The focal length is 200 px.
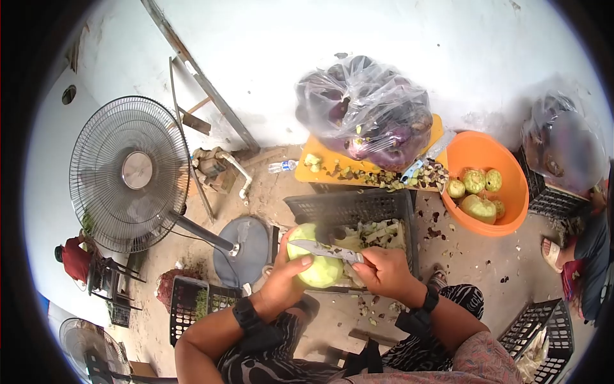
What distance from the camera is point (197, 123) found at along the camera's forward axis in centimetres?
100.1

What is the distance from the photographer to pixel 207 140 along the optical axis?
4.735ft

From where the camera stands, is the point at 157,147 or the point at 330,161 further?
the point at 330,161

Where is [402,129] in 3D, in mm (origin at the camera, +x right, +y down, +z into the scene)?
(228, -214, 513)

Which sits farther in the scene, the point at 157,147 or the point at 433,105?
the point at 433,105

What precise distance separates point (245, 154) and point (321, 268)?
141.8 cm

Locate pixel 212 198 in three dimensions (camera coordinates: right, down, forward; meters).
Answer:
(-0.851, -0.035, 1.321)

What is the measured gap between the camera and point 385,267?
0.27 metres

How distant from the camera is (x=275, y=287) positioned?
0.26m

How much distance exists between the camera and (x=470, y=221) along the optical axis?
1.826ft

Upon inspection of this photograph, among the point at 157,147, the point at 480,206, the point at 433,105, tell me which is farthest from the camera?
the point at 433,105

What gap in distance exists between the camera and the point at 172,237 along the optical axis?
125.0 cm

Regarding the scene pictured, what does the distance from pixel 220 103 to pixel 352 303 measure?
4.469ft

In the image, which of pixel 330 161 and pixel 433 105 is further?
pixel 433 105

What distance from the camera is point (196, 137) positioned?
1.40 meters

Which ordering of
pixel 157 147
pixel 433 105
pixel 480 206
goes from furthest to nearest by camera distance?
1. pixel 433 105
2. pixel 480 206
3. pixel 157 147

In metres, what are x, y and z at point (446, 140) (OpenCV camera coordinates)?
(0.481, -0.250, 0.643)

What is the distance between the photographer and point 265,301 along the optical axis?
26.2 centimetres

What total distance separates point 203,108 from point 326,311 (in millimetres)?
1478

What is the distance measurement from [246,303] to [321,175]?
0.57m

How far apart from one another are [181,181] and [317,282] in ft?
1.82

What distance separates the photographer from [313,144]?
0.81m

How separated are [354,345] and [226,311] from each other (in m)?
0.67
